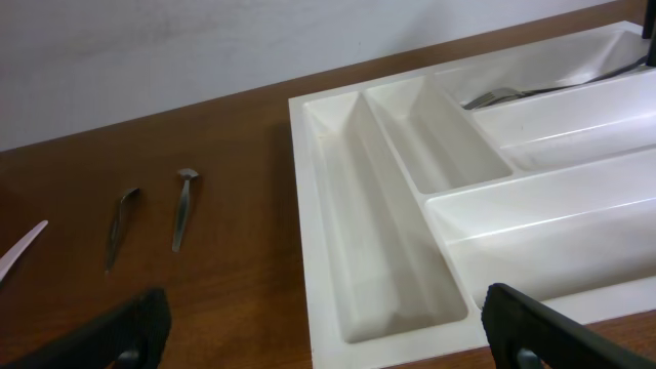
Pixel column 360, row 145 closer than 0.2 meters to the lens?
No.
What depth does the camera see pixel column 335, row 265 at?
It's about 0.26 meters away.
Distance from camera: which is greater, pixel column 214, row 282 or pixel column 137, row 191?
Farther: pixel column 137, row 191
From where this photo was taken, how far away is pixel column 591, row 153?
I'd estimate 0.33 meters.
Which is nearest the camera out of pixel column 376, row 235 and pixel column 104, row 159?
Pixel column 376, row 235 is nearer.
